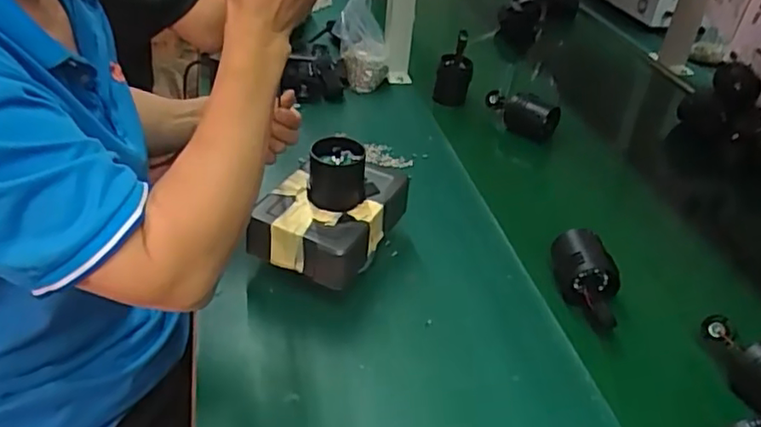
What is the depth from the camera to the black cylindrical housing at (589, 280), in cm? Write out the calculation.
Edges: (563, 231), (612, 328)
Actual size across the view ≈ 11.2 cm
Apparent size = √((612 - 563)² + (328 - 231)²) = 109 px
Focal length ≈ 630 px
Depth = focal length × actual size / apparent size = 630 × 11.2 / 109 = 64.7 cm
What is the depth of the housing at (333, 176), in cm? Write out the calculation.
Edges: (336, 136), (336, 212)
Actual size across the view ≈ 7.5 cm
Apparent size = 212 - 136 = 76 px
Depth = focal length × actual size / apparent size = 630 × 7.5 / 76 = 62.2 cm
